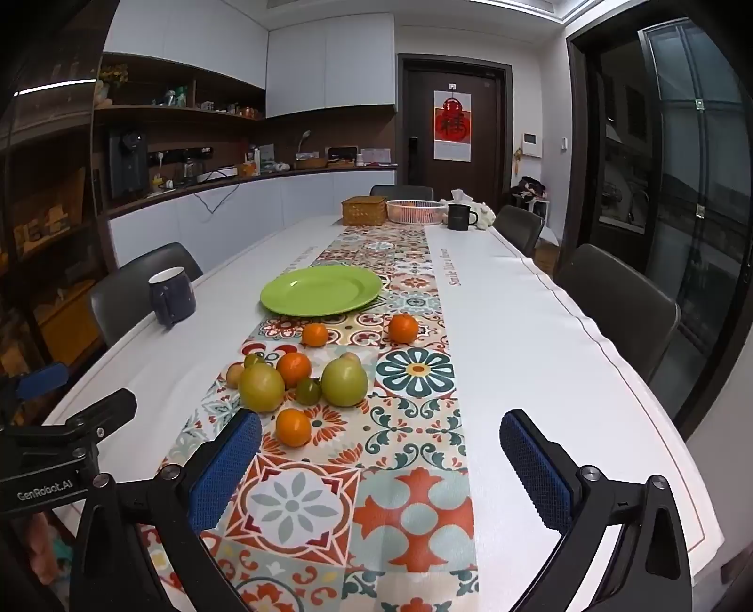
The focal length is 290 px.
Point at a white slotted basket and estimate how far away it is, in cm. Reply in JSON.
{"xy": [401, 211], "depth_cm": 108.6}
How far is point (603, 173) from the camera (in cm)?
133.2
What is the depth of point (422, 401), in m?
0.29
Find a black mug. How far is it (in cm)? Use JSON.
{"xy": [171, 290], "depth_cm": 40.9}
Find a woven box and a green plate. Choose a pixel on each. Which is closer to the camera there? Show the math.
Woven box: at (362, 209), depth ≈ 104.5 cm
Green plate: at (323, 290), depth ≈ 53.0 cm
Comparison: 53.0 < 104.5
Answer: green plate
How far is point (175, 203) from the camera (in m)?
0.96
